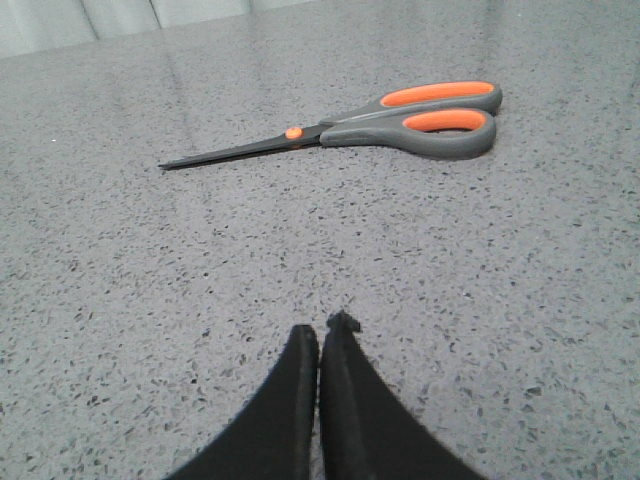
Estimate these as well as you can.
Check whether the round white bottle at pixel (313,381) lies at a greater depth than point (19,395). not in frame
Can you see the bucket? no
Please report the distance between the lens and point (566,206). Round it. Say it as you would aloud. eight inches
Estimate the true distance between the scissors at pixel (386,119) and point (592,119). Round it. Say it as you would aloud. four inches
